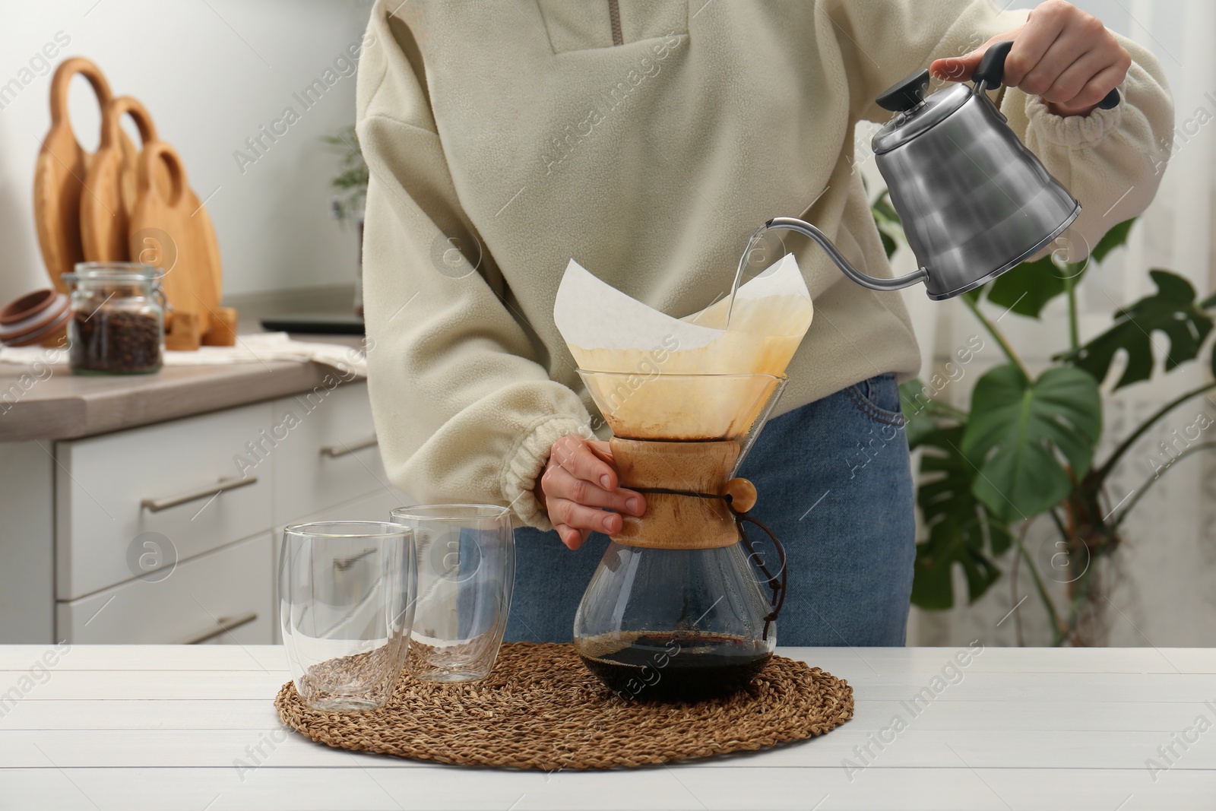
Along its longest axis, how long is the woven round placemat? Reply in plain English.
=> It's about 14.5 inches long.
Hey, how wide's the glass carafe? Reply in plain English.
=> About 4.3 inches.
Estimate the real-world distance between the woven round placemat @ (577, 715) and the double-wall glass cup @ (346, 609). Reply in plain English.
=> 6.6 inches or so.
